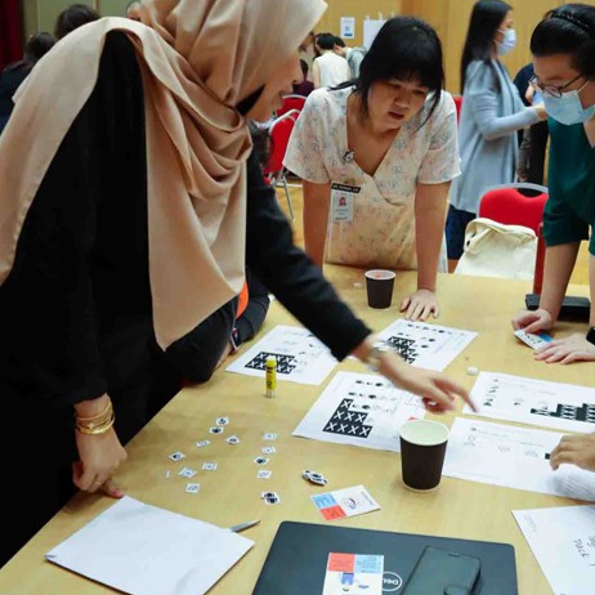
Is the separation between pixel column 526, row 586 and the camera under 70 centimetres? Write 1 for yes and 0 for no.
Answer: 0
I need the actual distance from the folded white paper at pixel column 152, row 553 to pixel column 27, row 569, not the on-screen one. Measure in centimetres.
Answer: They're about 15 centimetres apart.
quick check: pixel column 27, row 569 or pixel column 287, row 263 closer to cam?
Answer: Pixel column 27, row 569 sits closer.
